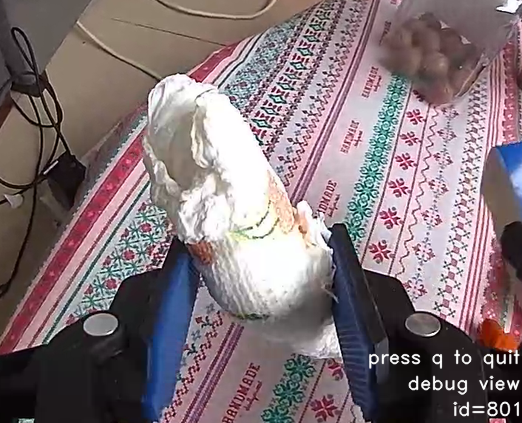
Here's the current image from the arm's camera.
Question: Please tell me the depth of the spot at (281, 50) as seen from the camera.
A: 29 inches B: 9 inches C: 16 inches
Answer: C

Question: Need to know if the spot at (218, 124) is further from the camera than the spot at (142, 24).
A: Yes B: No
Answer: B

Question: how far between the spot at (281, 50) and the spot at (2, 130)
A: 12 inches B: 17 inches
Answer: B

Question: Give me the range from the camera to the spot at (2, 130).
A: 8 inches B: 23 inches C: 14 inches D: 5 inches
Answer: B

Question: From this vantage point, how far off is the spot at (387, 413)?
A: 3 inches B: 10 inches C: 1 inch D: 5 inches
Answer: A

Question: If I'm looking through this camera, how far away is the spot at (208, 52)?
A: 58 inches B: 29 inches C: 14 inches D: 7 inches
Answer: B

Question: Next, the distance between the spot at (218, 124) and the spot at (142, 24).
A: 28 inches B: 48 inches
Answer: A

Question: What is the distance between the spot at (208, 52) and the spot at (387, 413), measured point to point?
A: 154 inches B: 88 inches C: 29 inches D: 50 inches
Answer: C

